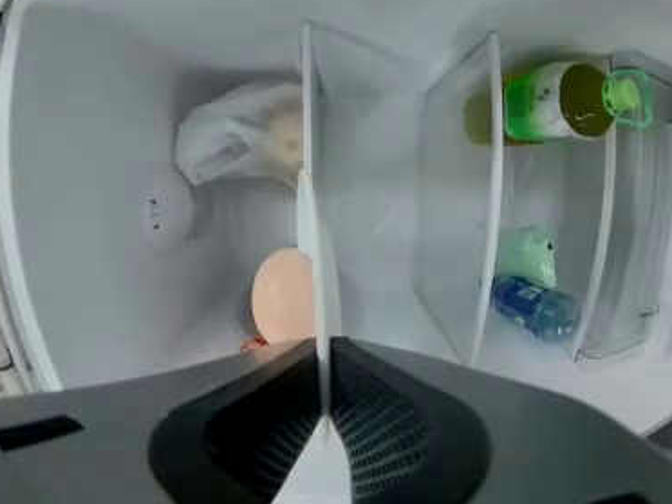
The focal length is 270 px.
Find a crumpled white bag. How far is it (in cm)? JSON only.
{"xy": [232, 136], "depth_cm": 35.7}
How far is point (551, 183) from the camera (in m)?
0.486
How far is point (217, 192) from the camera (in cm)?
46.6
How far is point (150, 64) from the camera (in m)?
0.270
